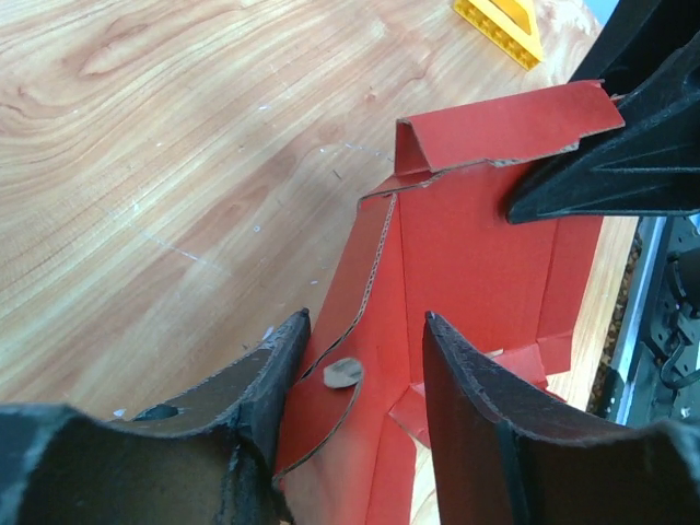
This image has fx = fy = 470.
Input: Estimate the camera's range to pixel <409, 211>.
(1) 8 cm
(2) 4 cm
(3) 17 cm
(4) 36 cm
Output: 3
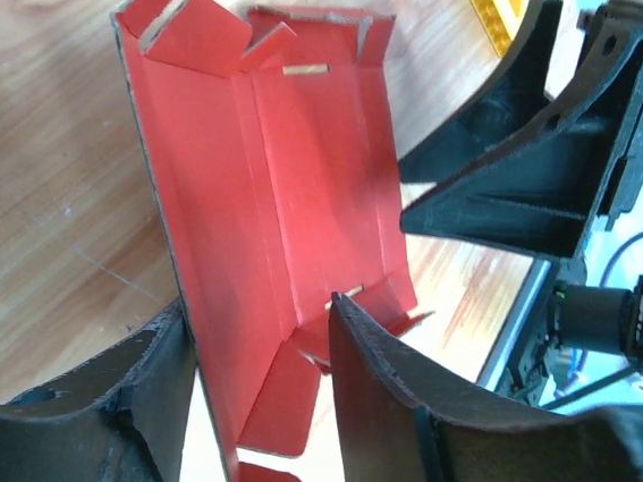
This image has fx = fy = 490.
Input: Estimate the camera's range to pixel <417, 53>.
(1) 33 cm
(2) 16 cm
Output: 1
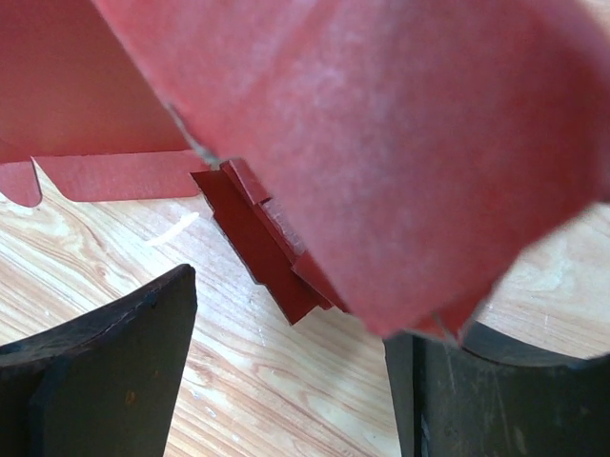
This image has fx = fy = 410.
Input: Estimate the camera's range to pixel <252, 230>.
(1) 17 cm
(2) 25 cm
(3) 8 cm
(4) 11 cm
Output: 1
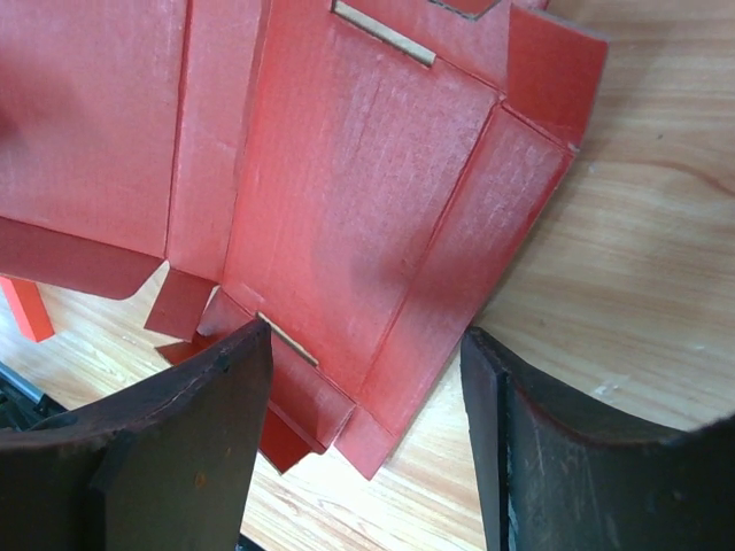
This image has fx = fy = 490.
Input: Estimate the camera's range to pixel <494, 198>.
(1) 13 cm
(2) 6 cm
Output: 1
